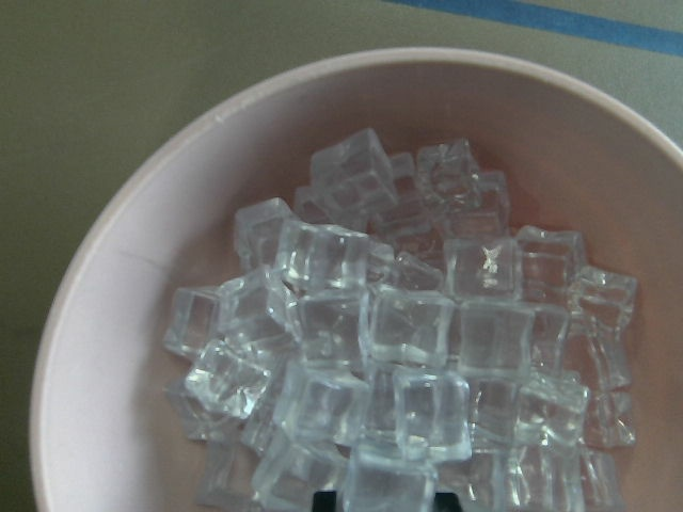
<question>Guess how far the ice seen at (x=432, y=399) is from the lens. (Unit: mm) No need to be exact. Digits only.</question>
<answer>155</answer>
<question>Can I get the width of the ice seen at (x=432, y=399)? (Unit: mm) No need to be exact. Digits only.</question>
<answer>22</answer>
